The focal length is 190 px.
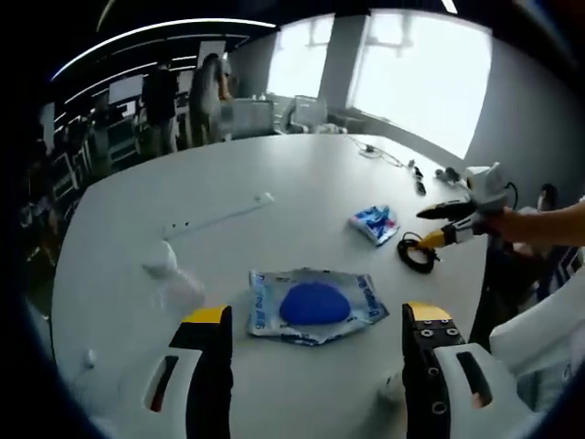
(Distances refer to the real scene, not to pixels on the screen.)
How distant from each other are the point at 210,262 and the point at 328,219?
0.293 meters

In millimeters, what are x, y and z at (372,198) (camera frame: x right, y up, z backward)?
(200, 92, -616)

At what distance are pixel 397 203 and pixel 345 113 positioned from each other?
2291mm

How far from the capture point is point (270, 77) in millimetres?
3356

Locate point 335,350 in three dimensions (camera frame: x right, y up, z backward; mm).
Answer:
(35, -184, -242)

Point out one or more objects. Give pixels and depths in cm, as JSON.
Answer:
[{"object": "white bench", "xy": [274, 165], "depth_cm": 68.9}]

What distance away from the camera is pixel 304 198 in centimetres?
54.0

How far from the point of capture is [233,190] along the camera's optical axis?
1.699ft

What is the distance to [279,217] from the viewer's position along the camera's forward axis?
460 mm

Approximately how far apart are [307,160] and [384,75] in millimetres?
2177

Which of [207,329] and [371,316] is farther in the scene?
[371,316]

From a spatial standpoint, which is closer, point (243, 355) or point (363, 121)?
point (243, 355)

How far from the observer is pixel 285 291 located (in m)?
0.299

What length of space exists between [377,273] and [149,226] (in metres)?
0.540

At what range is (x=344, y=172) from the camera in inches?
29.18

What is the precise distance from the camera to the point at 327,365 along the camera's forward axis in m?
0.222

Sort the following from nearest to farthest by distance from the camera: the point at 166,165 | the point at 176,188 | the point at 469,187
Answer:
the point at 469,187 < the point at 176,188 < the point at 166,165

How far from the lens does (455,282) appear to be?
0.377 metres
